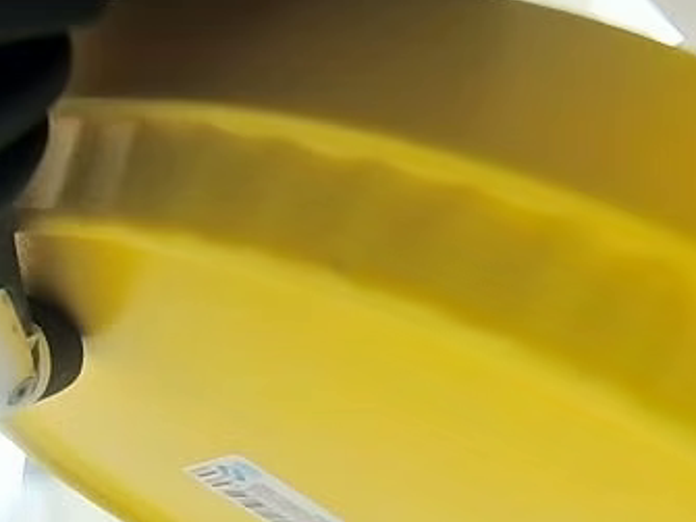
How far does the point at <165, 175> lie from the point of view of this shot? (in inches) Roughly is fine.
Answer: 3in.
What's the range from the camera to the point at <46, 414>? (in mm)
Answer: 153mm.
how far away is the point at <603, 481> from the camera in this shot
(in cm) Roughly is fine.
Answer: 10cm.
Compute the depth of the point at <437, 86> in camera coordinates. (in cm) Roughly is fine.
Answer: 7cm.
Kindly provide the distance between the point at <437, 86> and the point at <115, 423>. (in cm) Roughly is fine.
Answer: 11cm.
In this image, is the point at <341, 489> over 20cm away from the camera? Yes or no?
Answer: No.
